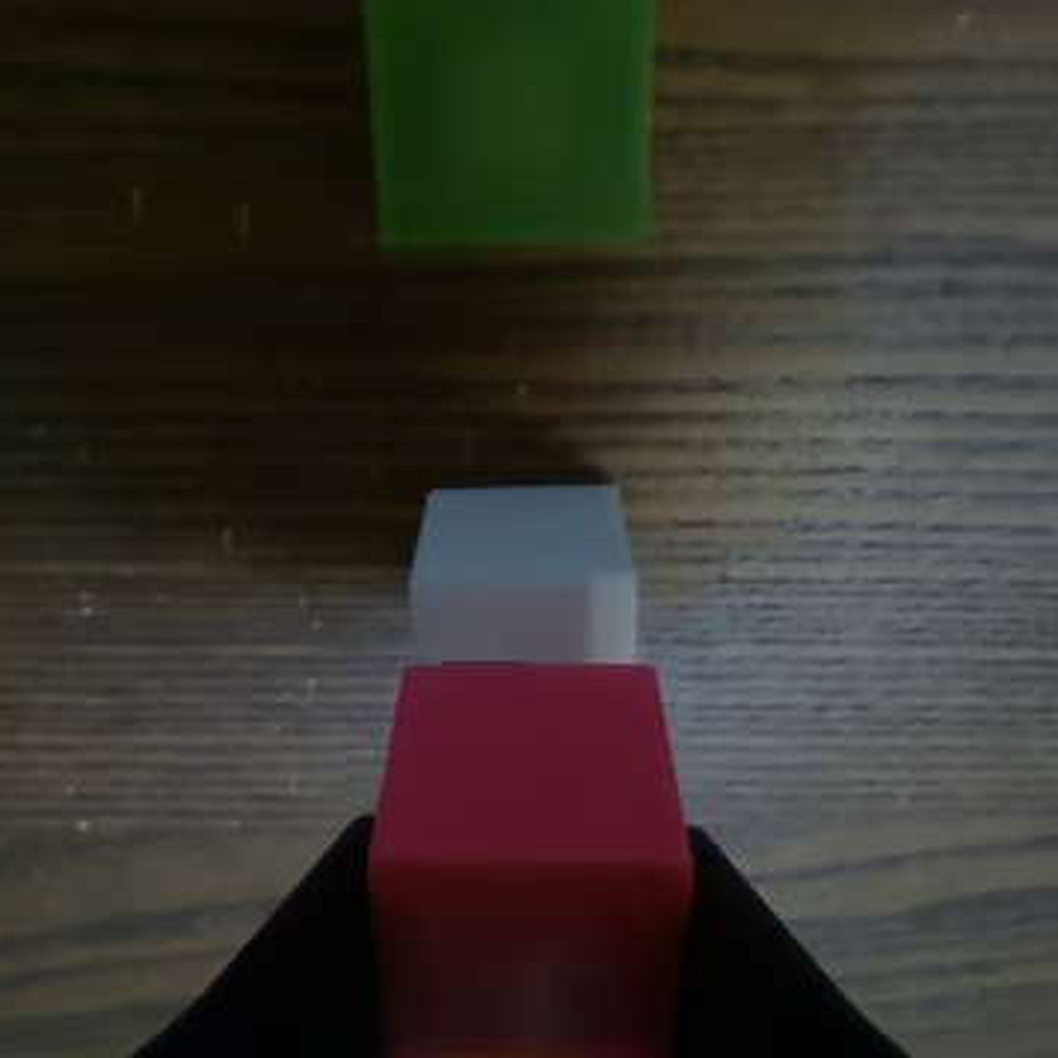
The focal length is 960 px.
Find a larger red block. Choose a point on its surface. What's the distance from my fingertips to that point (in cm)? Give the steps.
Where the fingertips would meet: at (517, 882), depth ≈ 9.6 cm
Larger red block: at (531, 866), depth ≈ 7.4 cm
Ahead = object depth - fingertip depth = 7.4 - 9.6 = -2.2 cm
Right of the fingertips ≈ 0.1 cm
Down from the fingertips ≈ -0.9 cm
Distance = sqrt(ahead^2 + right^2 + down^2) = sqrt((-2.2)^2 + 0.1^2 + (-0.9)^2) = 2.4 cm
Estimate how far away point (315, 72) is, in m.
0.110
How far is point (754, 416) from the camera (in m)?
0.127
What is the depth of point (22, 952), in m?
0.168
